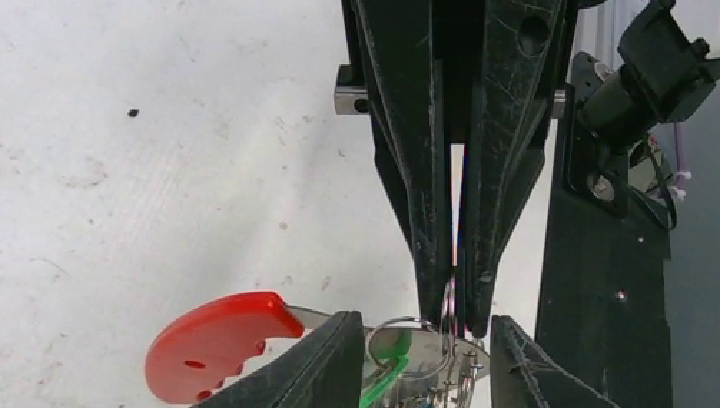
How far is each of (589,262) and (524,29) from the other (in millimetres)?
379

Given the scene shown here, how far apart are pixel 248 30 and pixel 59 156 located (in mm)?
167

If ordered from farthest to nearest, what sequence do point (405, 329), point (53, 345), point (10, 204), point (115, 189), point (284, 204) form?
1. point (284, 204)
2. point (115, 189)
3. point (10, 204)
4. point (53, 345)
5. point (405, 329)

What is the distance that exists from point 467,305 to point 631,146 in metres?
0.477

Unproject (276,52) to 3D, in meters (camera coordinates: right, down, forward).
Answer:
(-0.058, -0.109, 0.472)

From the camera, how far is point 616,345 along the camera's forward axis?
456 mm

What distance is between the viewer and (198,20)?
1.497ft

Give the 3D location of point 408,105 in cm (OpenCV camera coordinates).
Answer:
(1.3, -2.5, 16.2)

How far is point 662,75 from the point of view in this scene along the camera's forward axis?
0.482 m

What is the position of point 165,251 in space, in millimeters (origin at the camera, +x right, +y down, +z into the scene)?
(-106, 27, 359)

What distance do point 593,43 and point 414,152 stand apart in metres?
0.594

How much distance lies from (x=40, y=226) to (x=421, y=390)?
25.4 centimetres

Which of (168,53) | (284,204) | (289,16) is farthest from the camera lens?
(289,16)

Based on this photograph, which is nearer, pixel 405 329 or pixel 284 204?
pixel 405 329

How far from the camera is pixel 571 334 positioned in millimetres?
446

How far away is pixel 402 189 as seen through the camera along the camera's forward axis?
202 millimetres

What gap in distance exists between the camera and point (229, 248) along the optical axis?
1.231 ft

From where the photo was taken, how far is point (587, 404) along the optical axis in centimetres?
8.4

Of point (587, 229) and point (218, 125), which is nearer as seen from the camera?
point (218, 125)

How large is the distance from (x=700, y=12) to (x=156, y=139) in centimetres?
39.3

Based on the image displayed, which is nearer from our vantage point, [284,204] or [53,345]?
[53,345]

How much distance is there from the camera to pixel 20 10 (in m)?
0.404

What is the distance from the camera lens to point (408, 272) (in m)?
0.417
